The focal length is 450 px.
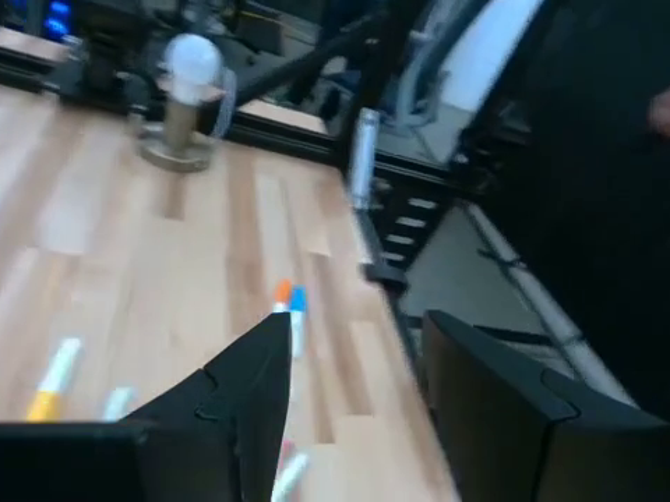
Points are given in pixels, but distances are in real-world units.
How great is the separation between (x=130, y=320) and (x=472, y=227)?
8.618 ft

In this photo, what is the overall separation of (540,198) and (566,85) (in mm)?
603

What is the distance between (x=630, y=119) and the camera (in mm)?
2072

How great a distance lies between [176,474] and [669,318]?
2259 mm

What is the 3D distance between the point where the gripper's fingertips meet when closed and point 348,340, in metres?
0.349

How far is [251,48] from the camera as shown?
333.2 centimetres

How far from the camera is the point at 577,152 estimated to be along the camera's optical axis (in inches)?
91.28

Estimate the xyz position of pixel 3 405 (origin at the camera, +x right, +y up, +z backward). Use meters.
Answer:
(-0.218, -0.101, -0.285)

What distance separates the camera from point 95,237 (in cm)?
42.7

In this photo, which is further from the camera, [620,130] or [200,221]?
[620,130]

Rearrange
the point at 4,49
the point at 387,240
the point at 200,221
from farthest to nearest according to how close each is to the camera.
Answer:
1. the point at 387,240
2. the point at 4,49
3. the point at 200,221

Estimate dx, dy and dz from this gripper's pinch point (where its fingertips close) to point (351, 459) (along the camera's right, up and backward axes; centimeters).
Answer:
(0.6, -14.4, -24.3)

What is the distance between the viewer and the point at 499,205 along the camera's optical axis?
280.3cm

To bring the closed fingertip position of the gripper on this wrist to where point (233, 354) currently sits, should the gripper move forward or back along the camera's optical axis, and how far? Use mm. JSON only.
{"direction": "back", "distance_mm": 31}

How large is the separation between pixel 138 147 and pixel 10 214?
18.7 cm

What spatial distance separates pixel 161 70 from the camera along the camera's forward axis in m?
0.624

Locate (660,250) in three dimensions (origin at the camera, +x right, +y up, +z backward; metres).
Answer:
(1.341, 0.002, -1.891)

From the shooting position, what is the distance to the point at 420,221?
2.716ft

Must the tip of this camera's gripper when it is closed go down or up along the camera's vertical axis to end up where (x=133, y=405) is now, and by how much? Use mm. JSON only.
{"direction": "down", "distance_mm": 91}

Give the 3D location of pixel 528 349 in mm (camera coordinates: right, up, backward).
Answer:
(868, -443, -2051)

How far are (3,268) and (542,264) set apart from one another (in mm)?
2503

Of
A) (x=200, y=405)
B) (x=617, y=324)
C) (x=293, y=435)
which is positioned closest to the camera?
(x=200, y=405)

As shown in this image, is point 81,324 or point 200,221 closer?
point 81,324

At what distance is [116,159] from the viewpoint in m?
0.535

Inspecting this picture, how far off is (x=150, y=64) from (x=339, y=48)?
0.882 ft

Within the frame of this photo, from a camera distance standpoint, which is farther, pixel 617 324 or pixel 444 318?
pixel 617 324

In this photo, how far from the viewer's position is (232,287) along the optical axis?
1.462 feet
